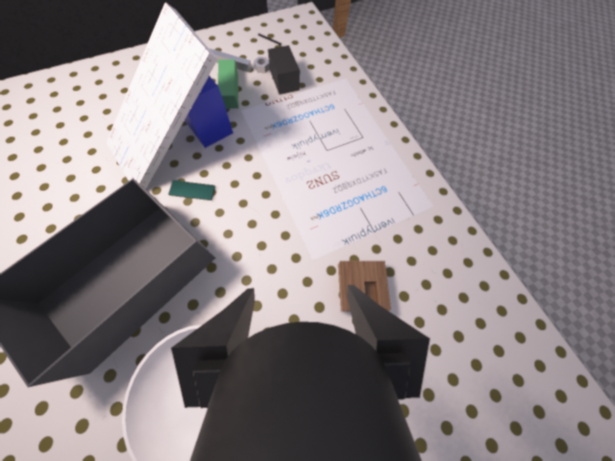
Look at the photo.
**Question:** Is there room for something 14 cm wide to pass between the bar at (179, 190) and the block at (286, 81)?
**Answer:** Yes.

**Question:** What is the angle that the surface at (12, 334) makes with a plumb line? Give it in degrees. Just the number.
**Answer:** 0

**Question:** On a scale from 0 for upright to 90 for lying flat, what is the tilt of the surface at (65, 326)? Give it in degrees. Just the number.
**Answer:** 90

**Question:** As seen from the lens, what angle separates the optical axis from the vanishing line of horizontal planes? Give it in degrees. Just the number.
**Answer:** 69

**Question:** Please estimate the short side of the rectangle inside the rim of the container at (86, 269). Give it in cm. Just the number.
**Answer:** 12

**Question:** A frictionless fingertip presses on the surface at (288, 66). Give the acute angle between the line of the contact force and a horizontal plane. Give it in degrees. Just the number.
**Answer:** 89

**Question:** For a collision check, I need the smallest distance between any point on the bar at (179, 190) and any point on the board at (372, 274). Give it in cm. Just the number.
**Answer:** 21

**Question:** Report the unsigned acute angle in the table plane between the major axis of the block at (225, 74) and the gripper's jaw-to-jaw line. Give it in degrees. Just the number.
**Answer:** 86

